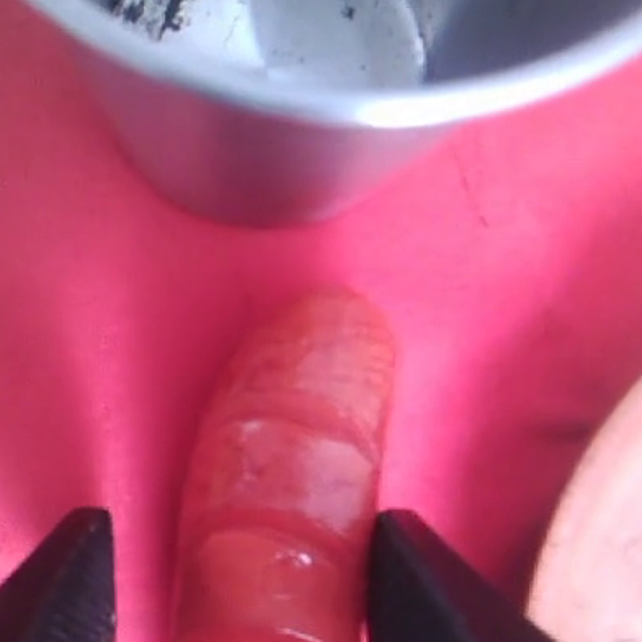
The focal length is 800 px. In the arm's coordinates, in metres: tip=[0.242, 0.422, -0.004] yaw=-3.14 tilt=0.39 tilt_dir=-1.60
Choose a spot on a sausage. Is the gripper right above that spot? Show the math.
Sausage: at (283, 474)
Spot straight below the gripper: (234, 557)
Error right in the image ~ 0.006 m
Error up in the image ~ 0.014 m
Image right, in the arm's axes = (cos(yaw), sin(yaw)) = (cos(-3.14), sin(-3.14)) = (-1.000, -0.002)
Image up, in the arm's axes = (-sin(yaw), cos(yaw)) = (0.002, -1.000)
Move = error right * image right + error up * image up = 0.006 * (-1.000, -0.002) + 0.014 * (0.002, -1.000) = (-0.006, -0.014) m
Target = tip + move = (0.242, 0.422) + (-0.006, -0.014) = (0.236, 0.408) m
Distance to move = sqrt((-0.006)**2 + (-0.014)**2) = 0.015 m
Lined up (within 0.02 m)? 0.015 < 0.02, so yes
